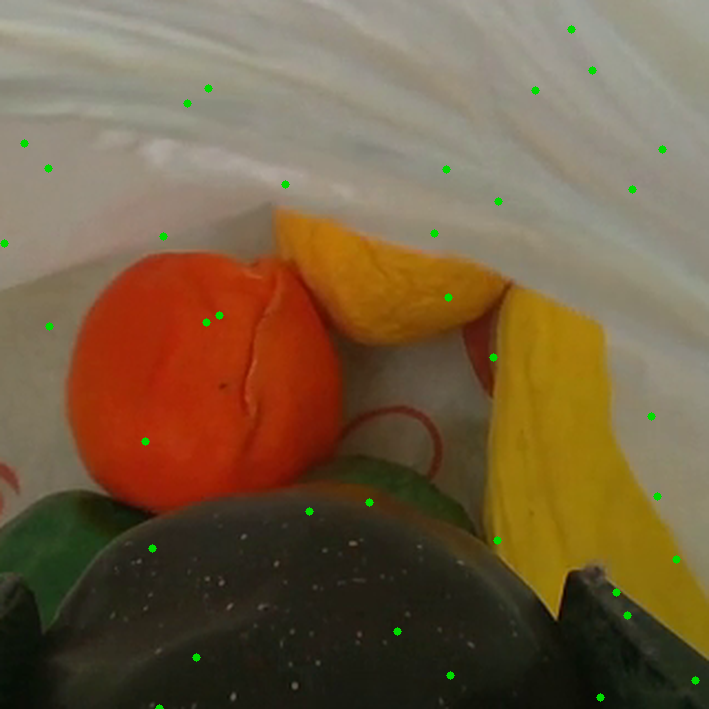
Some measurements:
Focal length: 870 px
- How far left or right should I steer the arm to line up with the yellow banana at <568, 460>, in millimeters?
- Right 64 millimetres.
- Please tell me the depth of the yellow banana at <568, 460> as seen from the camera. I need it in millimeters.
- 200 millimetres.
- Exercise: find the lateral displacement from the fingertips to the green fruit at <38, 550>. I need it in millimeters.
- Left 60 millimetres.
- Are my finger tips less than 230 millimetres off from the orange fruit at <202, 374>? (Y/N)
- Y.
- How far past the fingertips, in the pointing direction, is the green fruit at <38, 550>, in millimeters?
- 87 millimetres.
